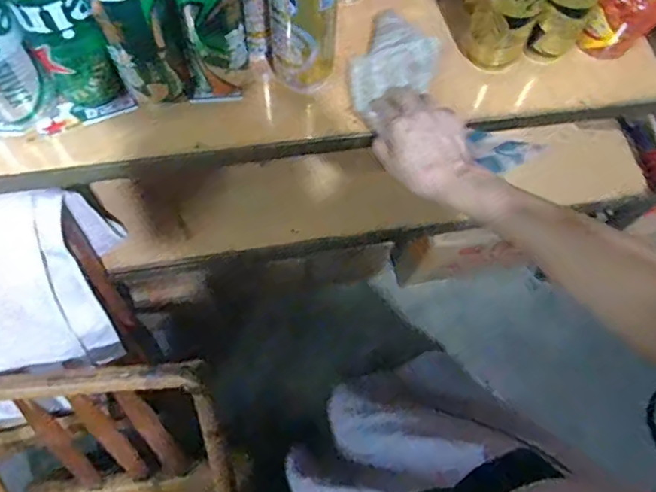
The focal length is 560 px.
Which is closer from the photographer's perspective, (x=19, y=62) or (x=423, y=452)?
(x=19, y=62)

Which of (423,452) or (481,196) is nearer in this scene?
(481,196)

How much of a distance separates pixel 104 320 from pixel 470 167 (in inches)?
21.46

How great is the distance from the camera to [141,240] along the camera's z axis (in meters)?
0.870

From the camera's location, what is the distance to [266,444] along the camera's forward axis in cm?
131.0

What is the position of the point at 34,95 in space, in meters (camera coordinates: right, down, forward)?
(-0.286, -0.151, 0.543)

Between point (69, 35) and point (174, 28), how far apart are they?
0.091 metres

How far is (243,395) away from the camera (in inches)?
52.26

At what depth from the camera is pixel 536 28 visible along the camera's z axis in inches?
22.82

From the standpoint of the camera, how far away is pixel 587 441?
1194mm

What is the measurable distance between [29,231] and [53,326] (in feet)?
0.533

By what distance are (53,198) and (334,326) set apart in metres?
0.864

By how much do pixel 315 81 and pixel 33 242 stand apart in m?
0.356

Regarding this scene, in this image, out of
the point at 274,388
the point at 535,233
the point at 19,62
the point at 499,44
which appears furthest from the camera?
the point at 274,388

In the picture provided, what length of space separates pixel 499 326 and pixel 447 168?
83.3cm

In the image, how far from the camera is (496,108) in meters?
0.713

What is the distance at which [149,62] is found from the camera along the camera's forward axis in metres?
0.512

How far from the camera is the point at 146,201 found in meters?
0.871

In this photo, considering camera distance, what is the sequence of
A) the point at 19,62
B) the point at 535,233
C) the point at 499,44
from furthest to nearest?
the point at 499,44
the point at 19,62
the point at 535,233

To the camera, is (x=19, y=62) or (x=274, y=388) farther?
(x=274, y=388)

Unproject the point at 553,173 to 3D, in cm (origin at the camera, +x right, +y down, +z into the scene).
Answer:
(41.1, -13.8, 100.3)

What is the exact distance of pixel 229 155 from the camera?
57.6 centimetres

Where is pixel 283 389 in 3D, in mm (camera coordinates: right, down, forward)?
(-97, 311, 1354)
